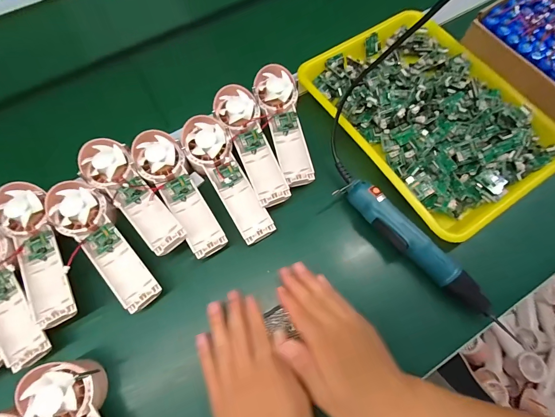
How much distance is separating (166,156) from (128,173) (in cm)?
5.6

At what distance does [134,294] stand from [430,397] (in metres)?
0.323

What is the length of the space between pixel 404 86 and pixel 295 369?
15.83 inches

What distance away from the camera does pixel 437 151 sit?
1.320 feet

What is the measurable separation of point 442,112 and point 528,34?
155 mm

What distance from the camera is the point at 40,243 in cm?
35.9

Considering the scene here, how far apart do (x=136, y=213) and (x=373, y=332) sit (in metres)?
0.306

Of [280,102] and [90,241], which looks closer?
[90,241]

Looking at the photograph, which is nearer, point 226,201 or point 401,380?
point 401,380

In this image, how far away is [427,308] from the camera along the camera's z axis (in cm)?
36.3

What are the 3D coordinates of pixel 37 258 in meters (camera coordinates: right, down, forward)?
(-0.283, 0.059, 0.355)

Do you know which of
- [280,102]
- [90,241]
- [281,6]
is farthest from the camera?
[281,6]

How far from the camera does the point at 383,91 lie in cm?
44.0

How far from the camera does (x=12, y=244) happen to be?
35.5cm

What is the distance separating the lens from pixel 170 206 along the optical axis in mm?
376

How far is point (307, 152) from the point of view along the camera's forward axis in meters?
0.403

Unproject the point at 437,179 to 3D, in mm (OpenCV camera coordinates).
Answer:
(208, -37, 391)

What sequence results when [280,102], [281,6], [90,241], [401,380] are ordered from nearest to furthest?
[401,380]
[90,241]
[280,102]
[281,6]

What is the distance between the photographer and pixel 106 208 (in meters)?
0.373

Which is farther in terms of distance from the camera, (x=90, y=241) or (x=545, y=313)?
(x=545, y=313)

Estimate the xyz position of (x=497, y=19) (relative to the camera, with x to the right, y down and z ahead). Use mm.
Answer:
(309, -265, 423)

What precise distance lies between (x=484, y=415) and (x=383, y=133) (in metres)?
0.335

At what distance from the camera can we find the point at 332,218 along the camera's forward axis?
1.332 ft
